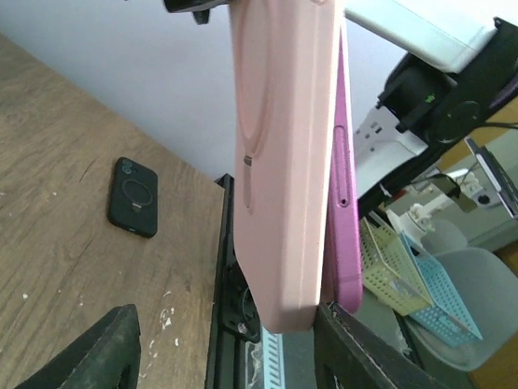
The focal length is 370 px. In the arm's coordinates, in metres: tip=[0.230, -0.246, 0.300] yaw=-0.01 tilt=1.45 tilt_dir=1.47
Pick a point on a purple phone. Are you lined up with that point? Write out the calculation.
Purple phone: at (341, 226)
Spot straight below the gripper: (225, 325)
Error right in the picture ≈ 0.017 m
Error up in the picture ≈ 0.019 m
Picture right, in the arm's axes = (cos(yaw), sin(yaw)) = (cos(-0.01), sin(-0.01)) = (1.000, -0.010)
Picture up, in the arm's axes = (-sin(yaw), cos(yaw)) = (0.010, 1.000)
Move = error right * picture right + error up * picture up = 0.017 * (1.000, -0.010) + 0.019 * (0.010, 1.000) = (0.017, 0.019) m
New position = tip + move = (0.230, -0.246) + (0.017, 0.019) = (0.247, -0.227) m
Length of the move = sqrt(0.017^2 + 0.019^2) = 0.025 m
Lined up (within 0.02 m)? 0.025 >= 0.02, so no
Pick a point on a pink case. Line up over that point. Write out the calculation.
Pink case: at (287, 16)
Spot straight below the gripper: (225, 325)
Error right in the picture ≈ -0.030 m, after correcting for the viewing angle (in raw pixels, the point is right of the landing spot)
Error up in the picture ≈ 0.027 m
Picture right, in the arm's axes = (cos(yaw), sin(yaw)) = (cos(-0.01), sin(-0.01)) = (1.000, -0.010)
Picture up, in the arm's axes = (-sin(yaw), cos(yaw)) = (0.010, 1.000)
Move = error right * picture right + error up * picture up = -0.030 * (1.000, -0.010) + 0.027 * (0.010, 1.000) = (-0.030, 0.027) m
New position = tip + move = (0.230, -0.246) + (-0.030, 0.027) = (0.200, -0.219) m
Length of the move = sqrt((-0.030)^2 + 0.027^2) = 0.040 m
Already lined up (within 0.02 m)? 0.040 >= 0.02, so no
